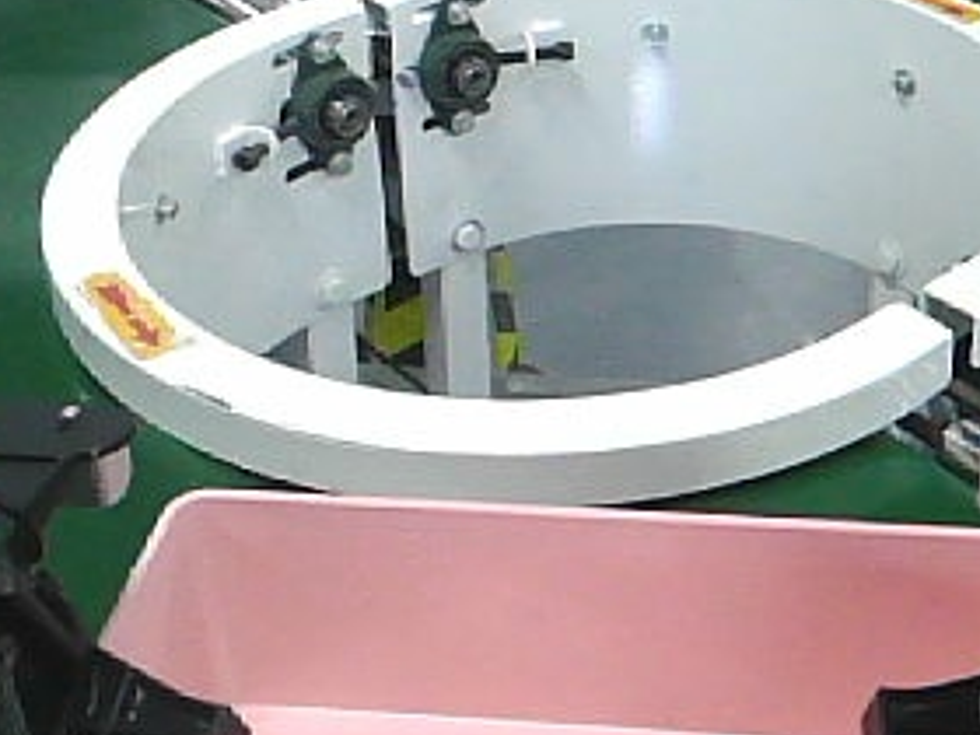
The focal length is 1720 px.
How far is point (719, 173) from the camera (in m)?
1.363
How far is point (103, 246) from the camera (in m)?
0.928
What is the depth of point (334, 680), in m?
0.677
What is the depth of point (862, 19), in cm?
124.7
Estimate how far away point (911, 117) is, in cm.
124.4
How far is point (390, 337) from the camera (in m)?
1.923
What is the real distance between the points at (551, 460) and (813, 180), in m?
0.585
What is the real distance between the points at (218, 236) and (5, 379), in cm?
25.2
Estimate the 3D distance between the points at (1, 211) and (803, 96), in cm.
57.3
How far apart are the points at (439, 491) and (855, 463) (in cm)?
19.7
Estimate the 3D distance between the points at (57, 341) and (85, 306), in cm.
4.1
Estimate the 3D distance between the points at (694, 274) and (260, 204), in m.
1.196
